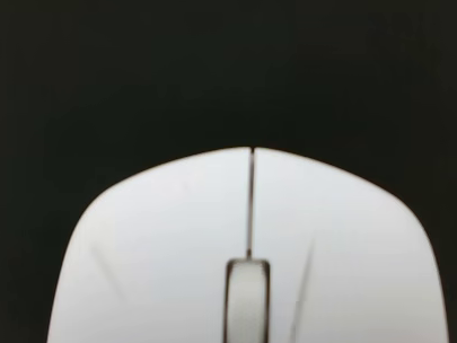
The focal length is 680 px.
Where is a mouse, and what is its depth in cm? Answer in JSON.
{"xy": [247, 332], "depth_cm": 9.1}
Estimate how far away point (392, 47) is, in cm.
12.6
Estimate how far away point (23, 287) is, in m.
0.13
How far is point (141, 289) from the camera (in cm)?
9.3
